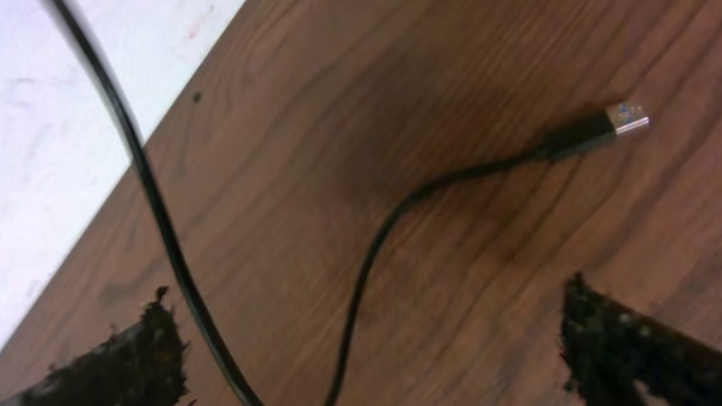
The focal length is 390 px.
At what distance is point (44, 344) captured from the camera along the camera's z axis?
0.327 metres

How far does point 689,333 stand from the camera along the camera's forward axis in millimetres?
149

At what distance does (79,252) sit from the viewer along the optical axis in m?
0.334

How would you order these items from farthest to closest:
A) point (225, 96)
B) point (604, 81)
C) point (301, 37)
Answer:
1. point (225, 96)
2. point (301, 37)
3. point (604, 81)

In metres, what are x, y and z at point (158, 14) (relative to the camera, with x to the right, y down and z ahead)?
(-0.150, -0.139, 0.282)

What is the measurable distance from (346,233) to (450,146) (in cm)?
7.6

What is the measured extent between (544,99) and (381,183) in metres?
0.093

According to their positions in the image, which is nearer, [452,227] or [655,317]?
[655,317]

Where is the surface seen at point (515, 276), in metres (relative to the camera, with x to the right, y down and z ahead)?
(0.072, 0.034, 0.180)

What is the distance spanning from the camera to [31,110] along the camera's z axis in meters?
0.264

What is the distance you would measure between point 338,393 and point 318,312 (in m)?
0.043

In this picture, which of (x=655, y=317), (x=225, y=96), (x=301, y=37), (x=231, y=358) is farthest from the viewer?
(x=225, y=96)

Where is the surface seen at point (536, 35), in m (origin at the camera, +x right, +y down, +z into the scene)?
(0.091, -0.087, 0.199)

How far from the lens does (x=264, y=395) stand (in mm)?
225

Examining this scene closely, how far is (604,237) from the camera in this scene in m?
0.168

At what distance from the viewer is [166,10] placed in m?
0.284

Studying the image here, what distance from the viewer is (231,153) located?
0.911 feet

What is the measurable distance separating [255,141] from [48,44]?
14.6 cm

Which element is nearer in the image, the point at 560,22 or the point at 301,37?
the point at 560,22

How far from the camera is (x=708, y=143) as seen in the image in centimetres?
15.8

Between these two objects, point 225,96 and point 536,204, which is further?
point 225,96

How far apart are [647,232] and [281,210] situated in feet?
0.626

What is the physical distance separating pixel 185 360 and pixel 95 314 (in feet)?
0.357
